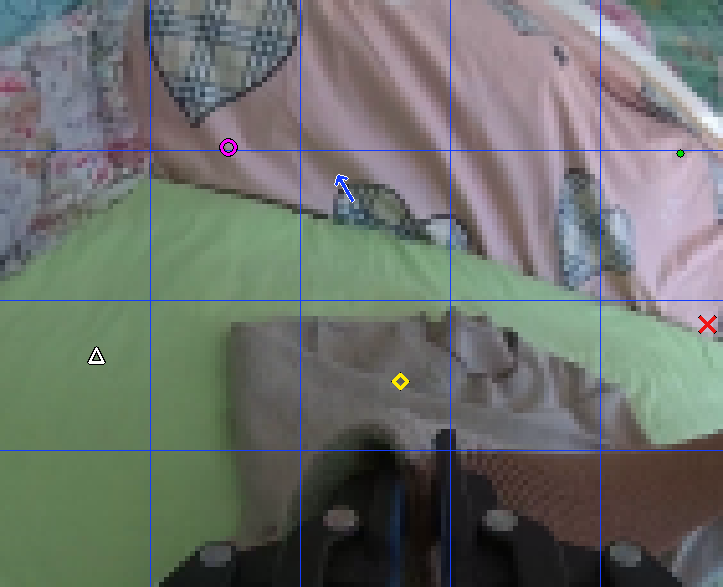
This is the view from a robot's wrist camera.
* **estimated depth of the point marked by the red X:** 75.9 cm
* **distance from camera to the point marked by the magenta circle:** 49.1 cm
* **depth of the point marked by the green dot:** 61.0 cm
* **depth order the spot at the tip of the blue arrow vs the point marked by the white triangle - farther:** The spot at the tip of the blue arrow
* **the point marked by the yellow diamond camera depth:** 37.2 cm
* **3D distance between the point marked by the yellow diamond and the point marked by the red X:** 91.7 cm
